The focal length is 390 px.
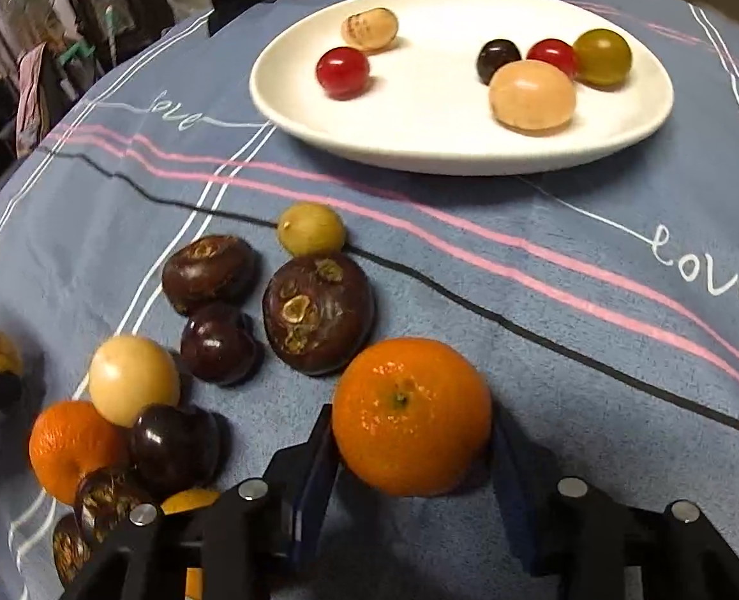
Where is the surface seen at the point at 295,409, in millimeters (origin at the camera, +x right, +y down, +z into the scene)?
(-27, 39, 136)

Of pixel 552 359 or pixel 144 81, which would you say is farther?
pixel 144 81

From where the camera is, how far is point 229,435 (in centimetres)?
13.5

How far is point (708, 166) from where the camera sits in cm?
14.7

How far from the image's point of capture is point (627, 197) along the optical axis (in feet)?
0.496

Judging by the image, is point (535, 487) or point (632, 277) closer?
point (535, 487)

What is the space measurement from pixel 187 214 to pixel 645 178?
0.244m

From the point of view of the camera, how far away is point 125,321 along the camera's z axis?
174 mm

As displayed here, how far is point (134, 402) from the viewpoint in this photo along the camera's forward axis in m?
0.120

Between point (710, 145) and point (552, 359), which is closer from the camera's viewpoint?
point (552, 359)

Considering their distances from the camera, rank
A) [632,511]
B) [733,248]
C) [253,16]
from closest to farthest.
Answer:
[632,511]
[733,248]
[253,16]

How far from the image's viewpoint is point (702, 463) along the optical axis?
0.088 m

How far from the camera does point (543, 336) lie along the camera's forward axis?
12.8 centimetres

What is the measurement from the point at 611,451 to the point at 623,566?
0.221 ft

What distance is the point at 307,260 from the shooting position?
0.458ft

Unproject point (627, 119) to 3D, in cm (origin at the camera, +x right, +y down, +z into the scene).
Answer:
(12.9, -9.6, 15.4)

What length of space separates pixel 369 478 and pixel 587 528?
0.186 ft

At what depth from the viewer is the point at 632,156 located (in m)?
0.162

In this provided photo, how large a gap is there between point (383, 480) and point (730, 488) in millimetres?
121

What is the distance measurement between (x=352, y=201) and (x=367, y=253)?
0.031 meters

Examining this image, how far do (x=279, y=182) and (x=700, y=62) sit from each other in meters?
0.342

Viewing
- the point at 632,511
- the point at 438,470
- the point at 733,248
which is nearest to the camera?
the point at 632,511

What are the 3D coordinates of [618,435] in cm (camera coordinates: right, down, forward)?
(8.1, 4.4, 10.4)
